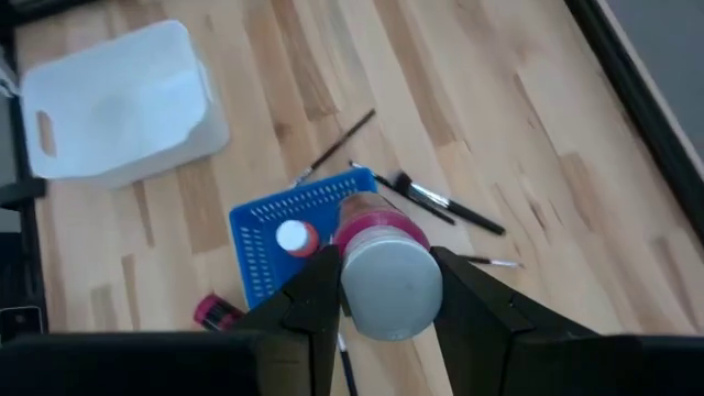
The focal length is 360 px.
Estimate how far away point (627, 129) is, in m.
0.411
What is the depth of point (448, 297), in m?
0.086
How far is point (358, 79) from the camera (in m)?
0.454
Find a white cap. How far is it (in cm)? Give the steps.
Location: (292, 235)
Endpoints: (276, 235), (308, 235)
Size in pixels = 308 - 276 = 32 px
Actual size ~ 2.8 cm
Distance = focal length * actual size / size in pixels = 360 * 2.8 / 32 = 31.5 cm
